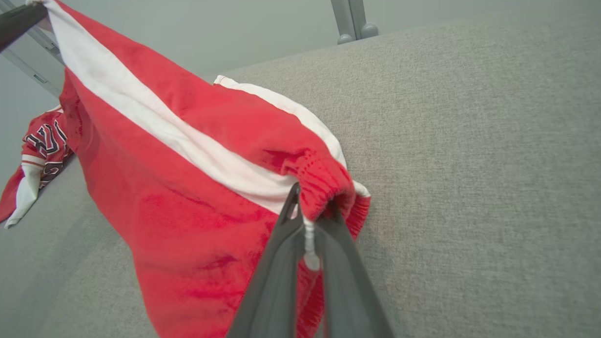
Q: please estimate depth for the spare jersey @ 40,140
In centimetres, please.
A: 35 cm
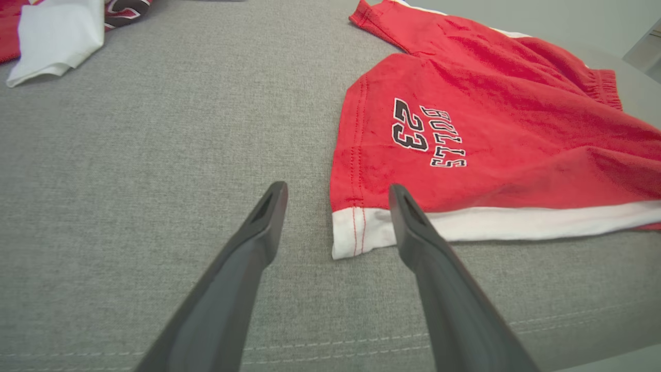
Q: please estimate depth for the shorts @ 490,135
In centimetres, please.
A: 19 cm
